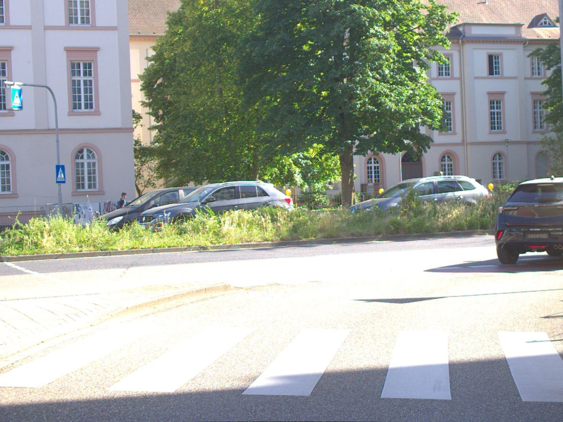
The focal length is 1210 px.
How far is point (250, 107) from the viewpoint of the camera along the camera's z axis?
58.4 meters

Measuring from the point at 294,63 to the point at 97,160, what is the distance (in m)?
11.3

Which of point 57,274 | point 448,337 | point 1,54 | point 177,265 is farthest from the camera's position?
point 1,54

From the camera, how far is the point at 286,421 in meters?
8.01

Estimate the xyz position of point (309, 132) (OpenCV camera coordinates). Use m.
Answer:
(1.17, -3.25, 50.11)

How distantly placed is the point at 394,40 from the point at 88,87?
15.9 metres

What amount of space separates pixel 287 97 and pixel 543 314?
3966 cm

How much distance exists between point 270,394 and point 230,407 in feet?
1.98

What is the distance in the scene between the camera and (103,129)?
57.7 meters

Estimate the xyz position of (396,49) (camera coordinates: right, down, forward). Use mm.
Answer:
(4700, -6584, 49323)

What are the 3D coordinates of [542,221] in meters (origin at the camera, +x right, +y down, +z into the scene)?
(4.36, 0.17, 20.18)

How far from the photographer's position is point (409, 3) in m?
53.8

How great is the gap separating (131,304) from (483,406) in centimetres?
695

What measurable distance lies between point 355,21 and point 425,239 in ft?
68.7

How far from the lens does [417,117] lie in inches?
1988

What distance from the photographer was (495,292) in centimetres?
1681

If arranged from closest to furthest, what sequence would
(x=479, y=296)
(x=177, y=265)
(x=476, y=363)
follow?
(x=476, y=363), (x=479, y=296), (x=177, y=265)

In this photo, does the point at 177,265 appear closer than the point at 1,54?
Yes

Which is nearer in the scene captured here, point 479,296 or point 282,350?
point 282,350

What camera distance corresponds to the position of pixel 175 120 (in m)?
69.9

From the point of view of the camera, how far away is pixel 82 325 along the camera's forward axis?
13.0 meters

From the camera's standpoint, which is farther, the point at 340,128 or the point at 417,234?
the point at 340,128

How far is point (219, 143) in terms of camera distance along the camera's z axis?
57.9 meters
